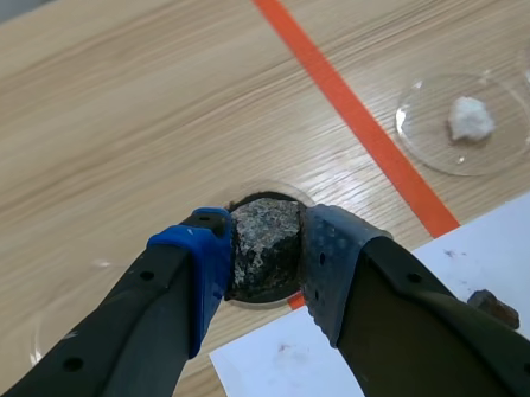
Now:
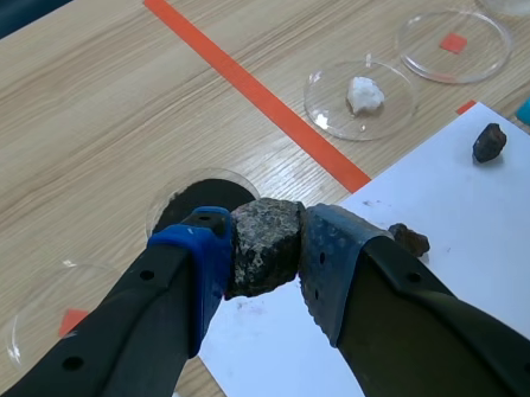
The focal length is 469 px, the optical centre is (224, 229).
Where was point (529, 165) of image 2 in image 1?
out of view
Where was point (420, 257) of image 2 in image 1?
hidden
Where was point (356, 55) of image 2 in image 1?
[467, 66]
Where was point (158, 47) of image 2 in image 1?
[238, 25]
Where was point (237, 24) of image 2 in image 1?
[332, 9]
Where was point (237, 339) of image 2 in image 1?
[273, 387]
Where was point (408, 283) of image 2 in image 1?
on the gripper
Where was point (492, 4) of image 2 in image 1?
out of view
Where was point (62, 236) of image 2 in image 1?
[102, 228]
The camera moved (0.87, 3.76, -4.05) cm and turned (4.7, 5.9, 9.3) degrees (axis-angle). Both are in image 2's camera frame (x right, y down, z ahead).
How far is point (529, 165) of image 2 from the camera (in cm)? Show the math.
Match in image 1: out of view, so can't triangulate
Depth by eye: about 33.8 cm
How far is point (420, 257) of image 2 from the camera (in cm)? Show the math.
Match in image 1: hidden, so can't triangulate
Depth by eye: about 31.3 cm
